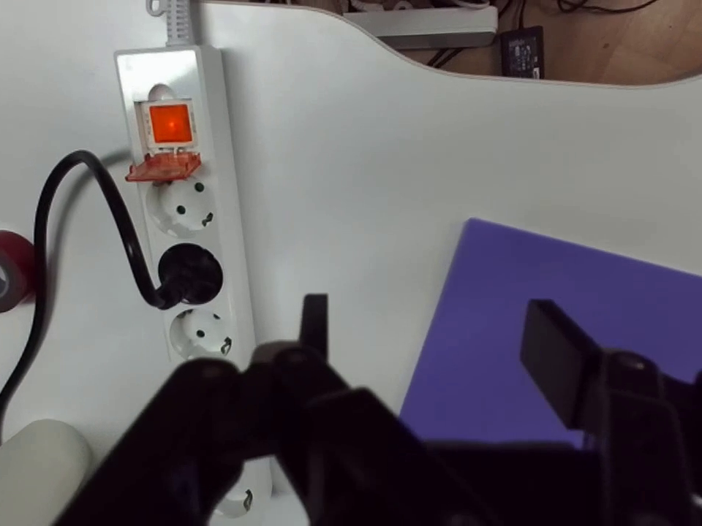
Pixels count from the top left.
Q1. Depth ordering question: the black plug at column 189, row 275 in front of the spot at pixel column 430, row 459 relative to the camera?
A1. No

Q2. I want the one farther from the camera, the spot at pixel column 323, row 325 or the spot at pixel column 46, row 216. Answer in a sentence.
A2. In this photo, of the spot at pixel column 323, row 325 and the spot at pixel column 46, row 216, the more distant one is the spot at pixel column 46, row 216.

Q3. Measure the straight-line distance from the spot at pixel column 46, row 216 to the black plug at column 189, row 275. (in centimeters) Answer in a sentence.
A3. The distance of the spot at pixel column 46, row 216 from the black plug at column 189, row 275 is about 11.1 centimeters.

